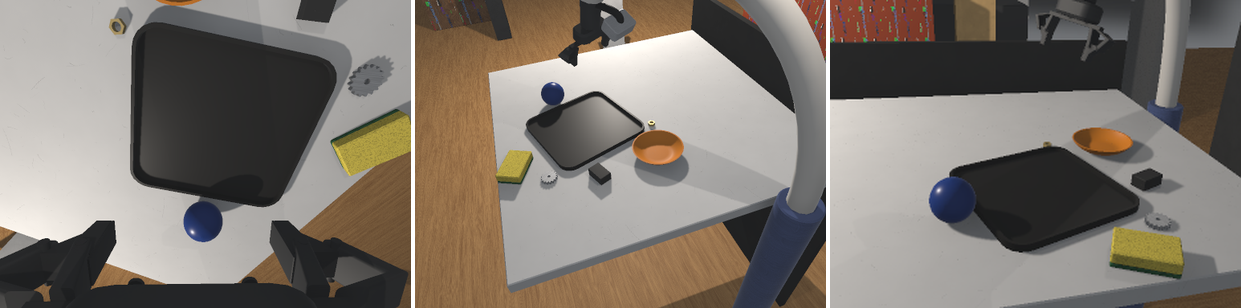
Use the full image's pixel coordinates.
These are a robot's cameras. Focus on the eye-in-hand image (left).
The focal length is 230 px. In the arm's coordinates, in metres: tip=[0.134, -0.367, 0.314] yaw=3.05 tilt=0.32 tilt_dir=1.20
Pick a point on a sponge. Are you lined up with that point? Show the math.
Sponge: at (374, 142)
Where the gripper would land: (210, 98)
Error right in the image ≈ 0.221 m
Error up in the image ≈ -0.040 m
Image right, in the arm's axes = (cos(yaw), sin(yaw)) = (cos(3.05), sin(3.05)) = (-0.996, 0.091)
Image up, in the arm's axes = (-sin(yaw), cos(yaw)) = (-0.091, -0.996)
Move = error right × image right + error up × image up = 0.221 × (-0.996, 0.091) + (-0.040) × (-0.091, -0.996) = (-0.216, 0.060) m
New position = tip + move = (0.134, -0.367) + (-0.216, 0.060) = (-0.082, -0.307) m
Length of the move = √((-0.216)² + 0.060²) = 0.224 m
Lined up (within 0.02 m)? 0.224 ≥ 0.02, so no
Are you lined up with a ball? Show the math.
Ball: at (203, 221)
Where the gripper would land: (210, 98)
Error right in the image ≈ -0.001 m
Error up in the image ≈ -0.179 m
Image right, in the arm's axes = (cos(yaw), sin(yaw)) = (cos(3.05), sin(3.05)) = (-0.996, 0.091)
Image up, in the arm's axes = (-sin(yaw), cos(yaw)) = (-0.091, -0.996)
Move = error right × image right + error up × image up = -0.001 × (-0.996, 0.091) + (-0.179) × (-0.091, -0.996) = (0.017, 0.178) m
New position = tip + move = (0.134, -0.367) + (0.017, 0.178) = (0.151, -0.189) m
Length of the move = √(0.017² + 0.178²) = 0.179 m
Lined up (within 0.02 m)? 0.179 ≥ 0.02, so no
